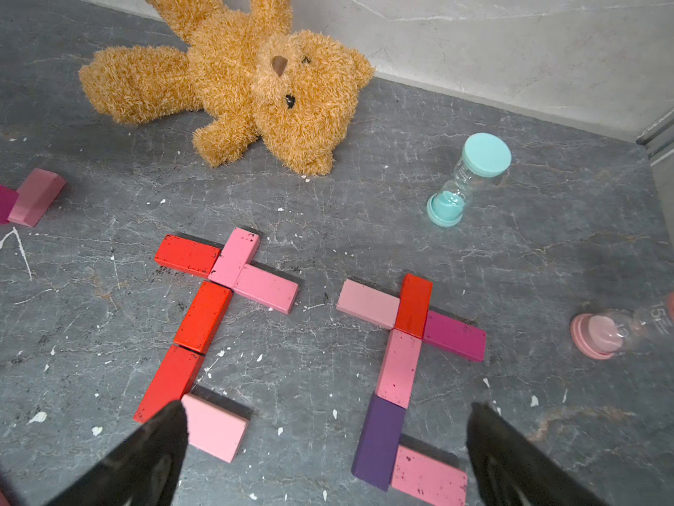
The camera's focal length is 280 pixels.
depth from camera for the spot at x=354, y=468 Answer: Approx. 0.235 m
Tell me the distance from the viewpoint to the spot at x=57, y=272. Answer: Approx. 0.286 m
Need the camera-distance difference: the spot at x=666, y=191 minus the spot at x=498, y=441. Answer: Approx. 0.361 m
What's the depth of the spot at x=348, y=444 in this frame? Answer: Approx. 0.252 m
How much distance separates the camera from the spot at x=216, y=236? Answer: Approx. 0.317 m
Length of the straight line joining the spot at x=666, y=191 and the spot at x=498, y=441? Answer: Approx. 0.595 m
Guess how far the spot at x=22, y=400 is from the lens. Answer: Approx. 0.241 m
